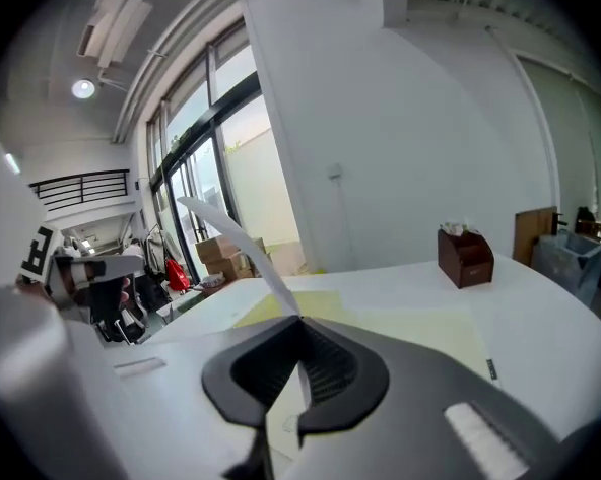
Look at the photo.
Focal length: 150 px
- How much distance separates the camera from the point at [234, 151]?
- 64.7 inches
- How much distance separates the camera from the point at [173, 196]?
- 91.3 inches
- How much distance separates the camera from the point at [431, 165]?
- 28.6 inches
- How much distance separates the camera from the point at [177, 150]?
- 74.0 inches
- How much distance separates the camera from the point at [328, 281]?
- 21.3 inches
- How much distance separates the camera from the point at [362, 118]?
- 31.8 inches
